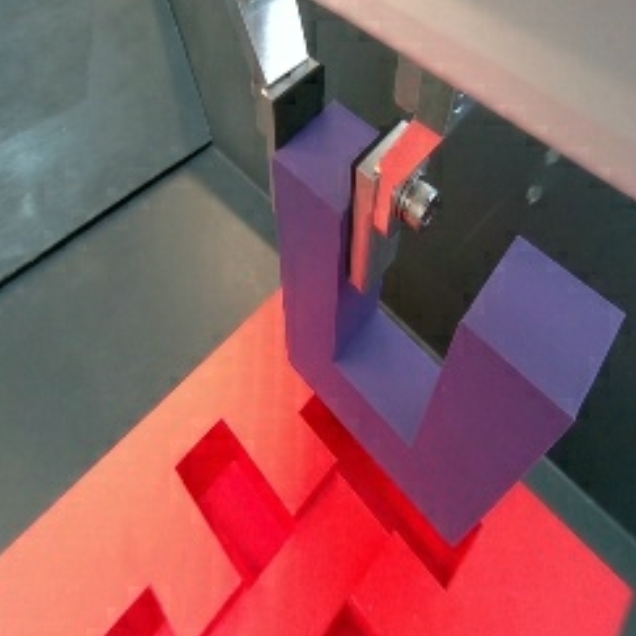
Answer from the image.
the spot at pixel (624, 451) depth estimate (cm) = 25.2
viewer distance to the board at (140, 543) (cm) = 20.7
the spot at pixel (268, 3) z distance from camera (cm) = 12.5
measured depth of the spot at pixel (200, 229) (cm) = 39.3
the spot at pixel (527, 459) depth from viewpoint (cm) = 11.7
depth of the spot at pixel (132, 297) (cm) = 35.3
